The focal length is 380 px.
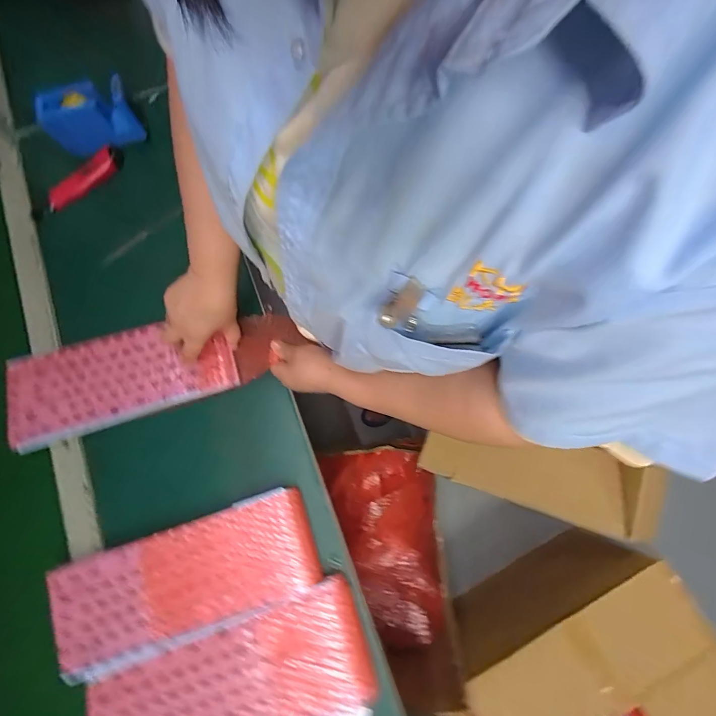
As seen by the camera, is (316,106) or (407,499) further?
(407,499)

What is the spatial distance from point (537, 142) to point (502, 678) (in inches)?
42.95

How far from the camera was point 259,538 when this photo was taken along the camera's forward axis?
0.471 m

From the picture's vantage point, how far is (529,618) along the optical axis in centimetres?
85.1

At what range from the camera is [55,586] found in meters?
0.476

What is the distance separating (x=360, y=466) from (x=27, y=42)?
1074mm

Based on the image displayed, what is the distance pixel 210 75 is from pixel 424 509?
40.05 inches

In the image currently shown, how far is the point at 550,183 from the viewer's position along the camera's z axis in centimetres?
13.7

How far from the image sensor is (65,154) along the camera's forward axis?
625mm

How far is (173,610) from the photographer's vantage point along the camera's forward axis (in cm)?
45.9

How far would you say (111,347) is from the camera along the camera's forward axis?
0.554m

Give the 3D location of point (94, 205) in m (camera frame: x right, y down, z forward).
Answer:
(-0.425, -0.245, 0.614)

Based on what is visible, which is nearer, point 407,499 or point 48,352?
point 48,352

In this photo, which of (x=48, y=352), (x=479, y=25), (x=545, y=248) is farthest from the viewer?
(x=48, y=352)

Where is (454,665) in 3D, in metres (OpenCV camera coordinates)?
(0.191, 0.612, 0.760)

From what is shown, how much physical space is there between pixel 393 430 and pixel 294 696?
828 millimetres

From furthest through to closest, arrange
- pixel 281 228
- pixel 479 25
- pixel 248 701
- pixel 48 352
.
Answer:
pixel 48 352
pixel 248 701
pixel 281 228
pixel 479 25

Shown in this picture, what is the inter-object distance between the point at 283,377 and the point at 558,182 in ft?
1.325

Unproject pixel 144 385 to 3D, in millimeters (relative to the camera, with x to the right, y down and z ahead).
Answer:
(-302, 39, 540)

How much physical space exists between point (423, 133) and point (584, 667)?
1.117m

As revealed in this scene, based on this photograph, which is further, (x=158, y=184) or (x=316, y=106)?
(x=158, y=184)

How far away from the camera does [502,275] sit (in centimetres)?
16.8

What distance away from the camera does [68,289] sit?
58.7 centimetres
